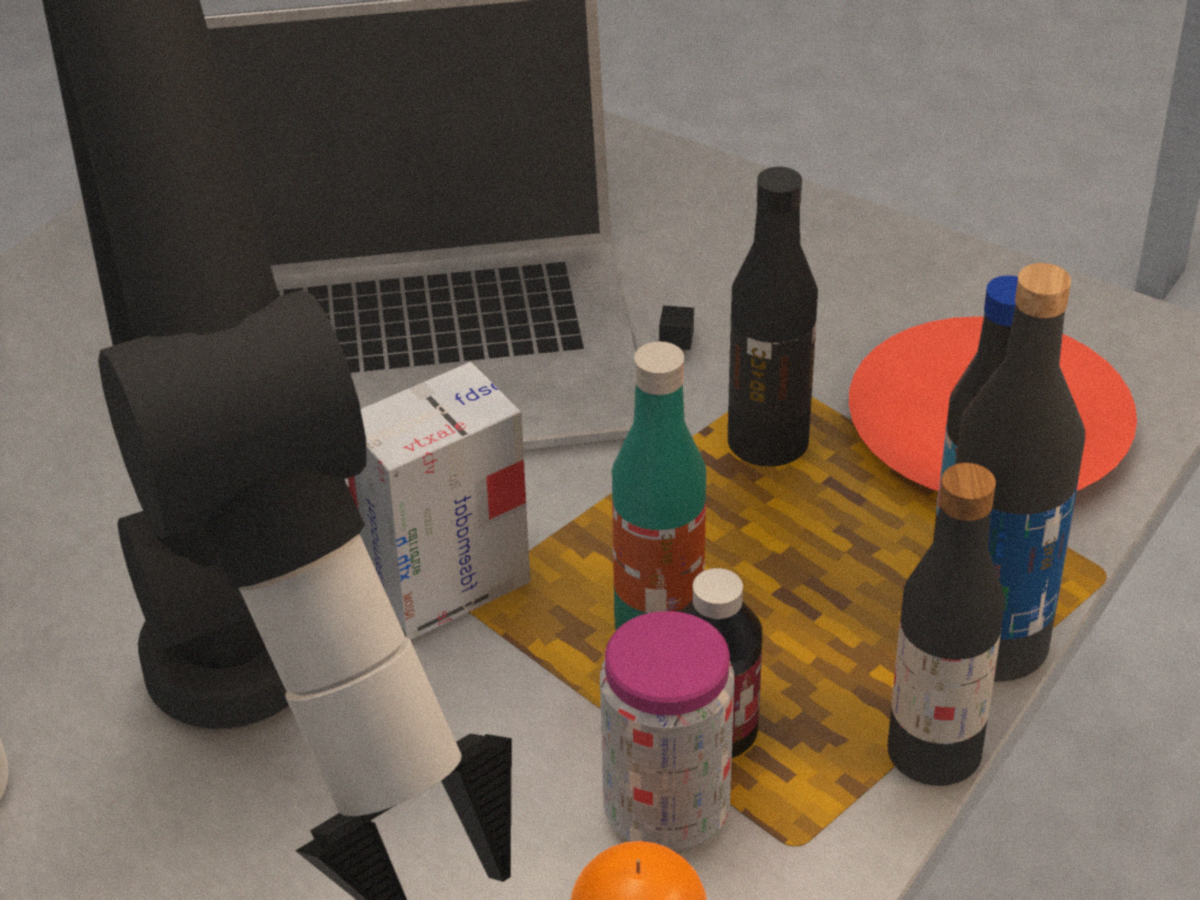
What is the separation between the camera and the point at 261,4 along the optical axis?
3.544 metres

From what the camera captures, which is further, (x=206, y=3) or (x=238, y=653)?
(x=206, y=3)

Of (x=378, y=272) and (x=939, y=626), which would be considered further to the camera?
(x=378, y=272)

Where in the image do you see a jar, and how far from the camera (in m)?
(666,729), 1.275 m

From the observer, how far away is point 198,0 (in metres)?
1.033

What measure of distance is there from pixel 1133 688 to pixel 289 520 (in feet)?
5.403

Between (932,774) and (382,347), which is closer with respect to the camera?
(932,774)

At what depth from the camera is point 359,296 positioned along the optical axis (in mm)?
1755

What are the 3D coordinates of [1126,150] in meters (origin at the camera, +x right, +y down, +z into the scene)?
(0.756, -0.430, 3.200)

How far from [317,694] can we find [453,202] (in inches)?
33.15

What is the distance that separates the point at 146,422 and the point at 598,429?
72.4 centimetres

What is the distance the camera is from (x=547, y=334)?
171.4cm

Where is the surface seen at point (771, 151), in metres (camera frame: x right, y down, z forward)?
(0.247, -0.430, 3.213)

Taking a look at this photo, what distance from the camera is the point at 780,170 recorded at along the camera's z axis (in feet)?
4.891

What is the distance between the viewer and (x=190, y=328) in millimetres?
963

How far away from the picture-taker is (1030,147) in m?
3.209

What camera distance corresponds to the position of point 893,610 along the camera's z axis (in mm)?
1505

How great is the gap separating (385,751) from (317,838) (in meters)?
0.055
